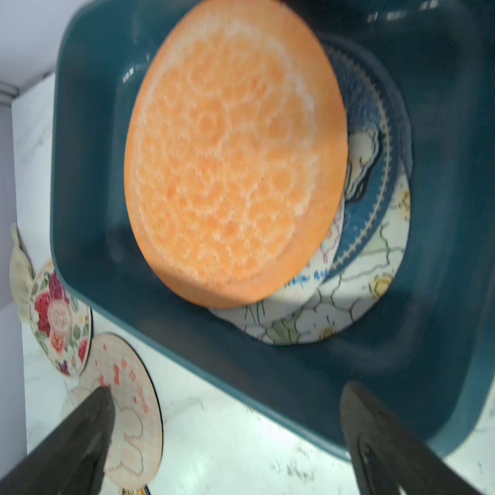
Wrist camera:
What distance separates the plain orange coaster located at (232,149) from the camera (centimeters)? A rough figure will do. Number only.
20
What is the depth gap between the gripper fingertips and the blue coaster located at (369,170), along the approach direction only (centimeters)? A rough figure will do. Number only.
11
Compared with the jaws, is the blue coaster located at (369,170) on the left or the right?
right
End effector frame, image vertical: up or down toward the plain orange coaster located at (232,149)?
up
